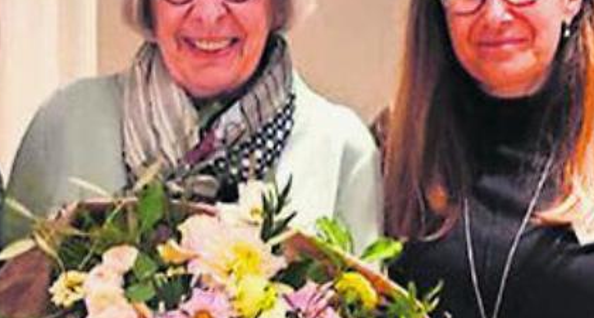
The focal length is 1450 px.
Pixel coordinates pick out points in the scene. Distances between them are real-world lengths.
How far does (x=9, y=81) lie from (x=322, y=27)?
745mm

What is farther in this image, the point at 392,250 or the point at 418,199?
the point at 418,199

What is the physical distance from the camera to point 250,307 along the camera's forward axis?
1.19 m

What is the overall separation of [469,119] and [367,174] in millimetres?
204

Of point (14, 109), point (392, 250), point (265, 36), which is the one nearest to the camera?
point (392, 250)

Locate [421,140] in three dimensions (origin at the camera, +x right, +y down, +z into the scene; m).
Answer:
(0.15, -0.02, 1.75)

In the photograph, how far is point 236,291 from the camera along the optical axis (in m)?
1.19

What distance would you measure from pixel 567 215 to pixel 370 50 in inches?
40.6

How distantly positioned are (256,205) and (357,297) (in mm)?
117

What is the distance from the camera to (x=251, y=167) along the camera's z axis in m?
1.55

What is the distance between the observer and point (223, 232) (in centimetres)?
121

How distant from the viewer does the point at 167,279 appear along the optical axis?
120cm

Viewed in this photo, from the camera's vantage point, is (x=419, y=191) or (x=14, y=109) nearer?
(x=419, y=191)

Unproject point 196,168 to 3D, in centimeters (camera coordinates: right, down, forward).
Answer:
(-10, 1, 145)

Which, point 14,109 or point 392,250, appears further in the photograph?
point 14,109

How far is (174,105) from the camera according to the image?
1.55 meters

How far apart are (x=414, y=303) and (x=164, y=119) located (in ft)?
1.30

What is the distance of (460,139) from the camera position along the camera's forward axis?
176 centimetres

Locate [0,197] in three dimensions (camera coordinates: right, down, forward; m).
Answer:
(-0.31, 0.04, 1.52)

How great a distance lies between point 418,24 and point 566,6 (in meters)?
0.18

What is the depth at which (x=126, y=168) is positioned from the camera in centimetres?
153

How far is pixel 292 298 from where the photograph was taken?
4.01ft

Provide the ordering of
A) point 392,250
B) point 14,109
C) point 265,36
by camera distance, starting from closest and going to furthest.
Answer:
point 392,250 < point 265,36 < point 14,109
